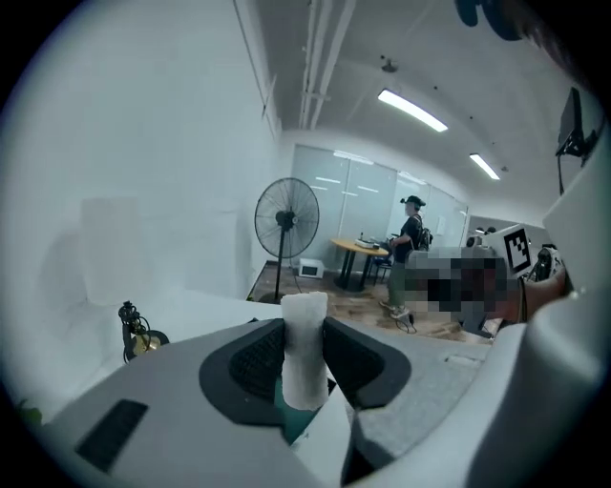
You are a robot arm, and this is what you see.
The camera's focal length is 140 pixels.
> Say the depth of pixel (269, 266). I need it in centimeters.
277.7cm
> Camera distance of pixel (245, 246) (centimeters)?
144.8cm
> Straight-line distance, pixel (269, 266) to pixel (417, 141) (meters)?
4.661m
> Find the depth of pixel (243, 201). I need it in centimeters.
122.5cm
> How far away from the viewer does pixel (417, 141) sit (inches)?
103.5in
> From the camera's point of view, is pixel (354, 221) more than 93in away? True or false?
True
